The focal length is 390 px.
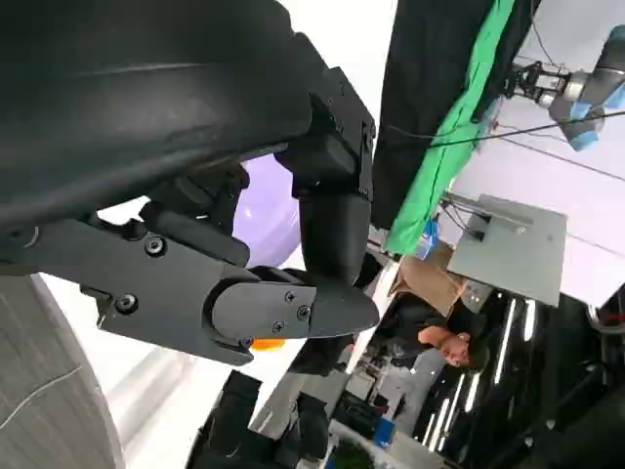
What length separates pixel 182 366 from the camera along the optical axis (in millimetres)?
378

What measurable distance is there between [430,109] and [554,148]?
1.490 metres

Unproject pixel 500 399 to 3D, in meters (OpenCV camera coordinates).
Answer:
(2.490, 2.232, 5.193)

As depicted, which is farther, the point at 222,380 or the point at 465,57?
the point at 465,57

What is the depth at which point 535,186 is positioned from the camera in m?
2.045

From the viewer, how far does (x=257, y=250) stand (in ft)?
1.346

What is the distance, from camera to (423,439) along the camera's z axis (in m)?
5.943

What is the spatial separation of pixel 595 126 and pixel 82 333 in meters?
1.470

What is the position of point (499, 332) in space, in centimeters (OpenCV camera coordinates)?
(278.2, 148.5, 585.1)

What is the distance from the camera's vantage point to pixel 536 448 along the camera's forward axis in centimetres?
385.8

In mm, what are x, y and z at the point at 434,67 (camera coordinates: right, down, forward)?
(225, -327, 740)

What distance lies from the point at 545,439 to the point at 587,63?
145.86 inches

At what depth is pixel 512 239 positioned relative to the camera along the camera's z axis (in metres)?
1.402

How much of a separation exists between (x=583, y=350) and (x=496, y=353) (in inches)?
60.03

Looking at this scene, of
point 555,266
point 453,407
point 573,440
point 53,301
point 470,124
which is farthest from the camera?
point 453,407

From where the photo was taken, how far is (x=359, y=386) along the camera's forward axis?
21.087 ft

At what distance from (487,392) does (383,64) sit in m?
5.998

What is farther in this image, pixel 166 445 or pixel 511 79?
pixel 511 79

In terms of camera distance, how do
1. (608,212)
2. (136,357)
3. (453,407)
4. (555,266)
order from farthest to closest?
(453,407) → (608,212) → (555,266) → (136,357)

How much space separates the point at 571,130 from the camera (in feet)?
4.014

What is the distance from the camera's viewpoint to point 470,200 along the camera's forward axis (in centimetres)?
150.7

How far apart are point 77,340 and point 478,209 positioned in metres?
1.486

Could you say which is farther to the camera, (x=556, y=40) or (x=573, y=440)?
(x=573, y=440)
